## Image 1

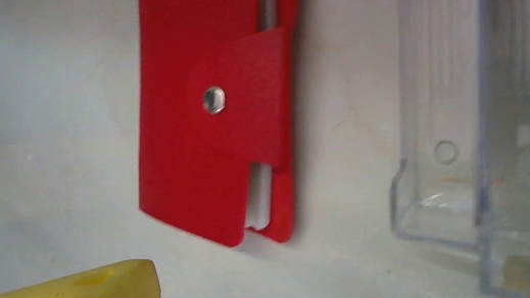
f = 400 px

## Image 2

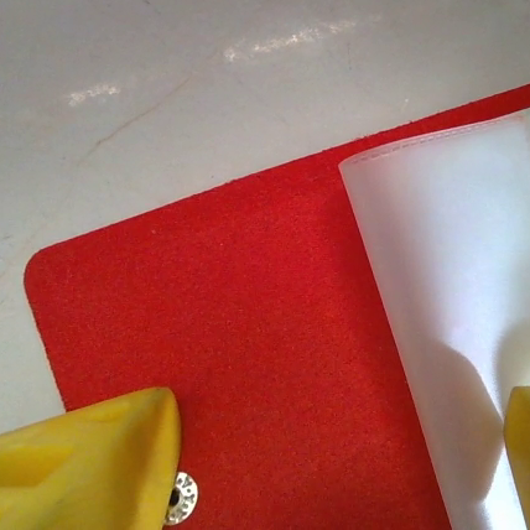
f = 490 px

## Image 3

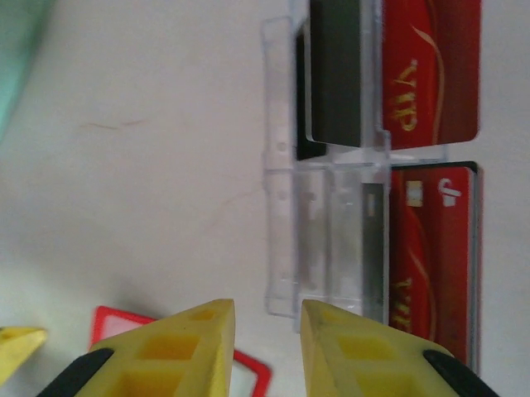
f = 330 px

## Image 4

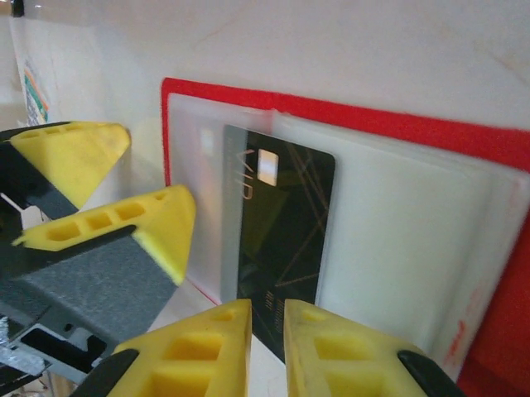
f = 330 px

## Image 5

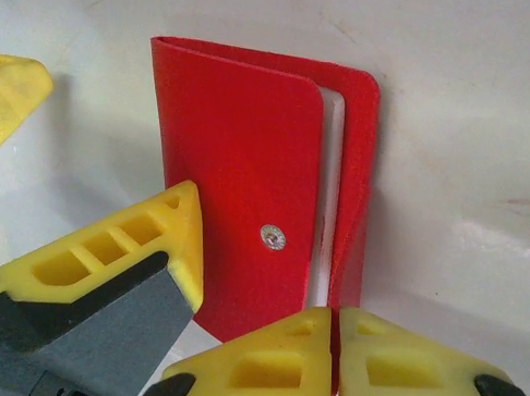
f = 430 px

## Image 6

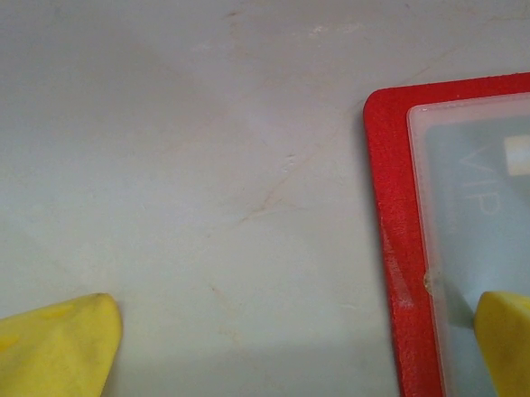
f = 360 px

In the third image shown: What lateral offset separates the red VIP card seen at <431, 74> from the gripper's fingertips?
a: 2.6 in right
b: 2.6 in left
a

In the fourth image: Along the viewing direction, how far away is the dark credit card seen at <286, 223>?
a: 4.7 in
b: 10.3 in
a

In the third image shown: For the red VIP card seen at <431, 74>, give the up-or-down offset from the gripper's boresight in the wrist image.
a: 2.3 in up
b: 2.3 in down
a

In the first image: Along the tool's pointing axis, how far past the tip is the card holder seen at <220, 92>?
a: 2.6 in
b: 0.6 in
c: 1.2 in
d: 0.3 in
a

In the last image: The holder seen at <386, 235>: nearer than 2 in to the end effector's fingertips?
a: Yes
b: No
a

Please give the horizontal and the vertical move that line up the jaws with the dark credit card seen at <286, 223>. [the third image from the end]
0.3 in right, then 0.4 in up.

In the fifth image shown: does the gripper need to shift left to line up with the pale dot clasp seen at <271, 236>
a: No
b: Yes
b

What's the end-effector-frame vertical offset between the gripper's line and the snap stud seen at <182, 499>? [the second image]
0.6 in down.

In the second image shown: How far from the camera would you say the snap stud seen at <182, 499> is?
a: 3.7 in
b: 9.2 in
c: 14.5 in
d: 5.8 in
a

